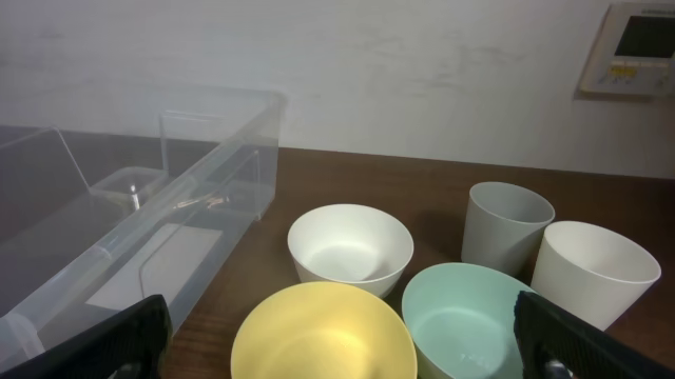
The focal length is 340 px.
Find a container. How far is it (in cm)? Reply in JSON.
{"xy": [139, 159], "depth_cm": 50.2}
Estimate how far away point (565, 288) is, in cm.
26.3
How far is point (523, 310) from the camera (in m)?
0.091
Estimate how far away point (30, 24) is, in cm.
57.0
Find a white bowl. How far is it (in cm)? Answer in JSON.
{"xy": [350, 242], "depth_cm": 38.0}
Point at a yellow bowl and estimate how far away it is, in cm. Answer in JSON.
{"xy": [322, 332], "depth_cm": 27.9}
